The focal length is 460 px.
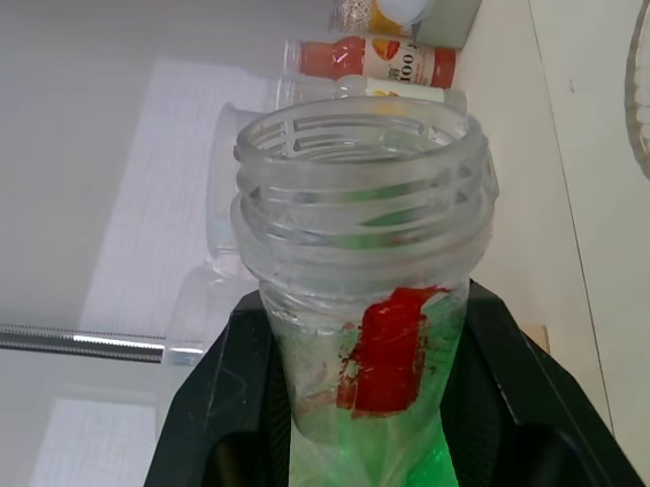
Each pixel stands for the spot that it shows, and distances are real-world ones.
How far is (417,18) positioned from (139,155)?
1.562 ft

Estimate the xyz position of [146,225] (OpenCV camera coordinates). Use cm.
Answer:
(-27.4, -2.7, 69.0)

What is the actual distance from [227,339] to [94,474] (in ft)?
2.132

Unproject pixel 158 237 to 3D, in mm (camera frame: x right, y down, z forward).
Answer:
(-255, -9, 686)

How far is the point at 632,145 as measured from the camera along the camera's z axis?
216 millimetres

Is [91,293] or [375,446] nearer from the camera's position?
[375,446]

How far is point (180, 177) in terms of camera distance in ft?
2.348

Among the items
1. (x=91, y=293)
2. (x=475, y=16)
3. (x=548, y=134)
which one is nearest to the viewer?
(x=548, y=134)

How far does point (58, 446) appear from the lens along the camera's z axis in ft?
1.919

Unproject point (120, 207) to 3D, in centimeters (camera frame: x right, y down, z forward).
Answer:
(-31.8, -5.6, 69.4)

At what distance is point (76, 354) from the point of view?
61.7cm

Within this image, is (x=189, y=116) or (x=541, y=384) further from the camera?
(x=189, y=116)

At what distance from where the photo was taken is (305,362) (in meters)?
0.066

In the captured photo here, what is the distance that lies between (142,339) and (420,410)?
2.120ft

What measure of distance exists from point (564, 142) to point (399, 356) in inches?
10.53

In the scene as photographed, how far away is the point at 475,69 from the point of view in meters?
0.451

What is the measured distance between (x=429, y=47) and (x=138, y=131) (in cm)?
47.6

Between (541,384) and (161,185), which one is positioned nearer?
(541,384)

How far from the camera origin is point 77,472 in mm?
576

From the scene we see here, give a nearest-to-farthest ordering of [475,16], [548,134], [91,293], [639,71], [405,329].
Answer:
[405,329] < [639,71] < [548,134] < [475,16] < [91,293]

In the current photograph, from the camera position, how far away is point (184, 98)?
29.54 inches

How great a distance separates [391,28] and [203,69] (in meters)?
0.350

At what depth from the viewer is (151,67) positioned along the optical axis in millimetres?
757
